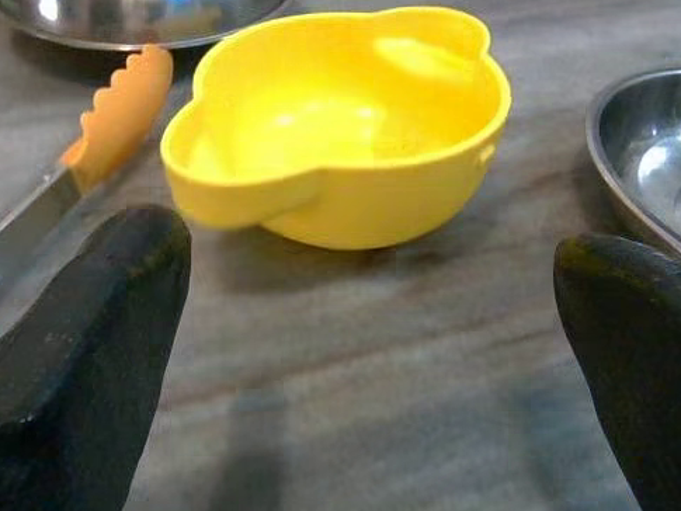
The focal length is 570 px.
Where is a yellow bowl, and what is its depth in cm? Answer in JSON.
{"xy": [343, 125], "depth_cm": 23.8}
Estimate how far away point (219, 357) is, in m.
0.17
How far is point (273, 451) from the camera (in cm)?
15.0
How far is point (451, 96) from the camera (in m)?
0.22
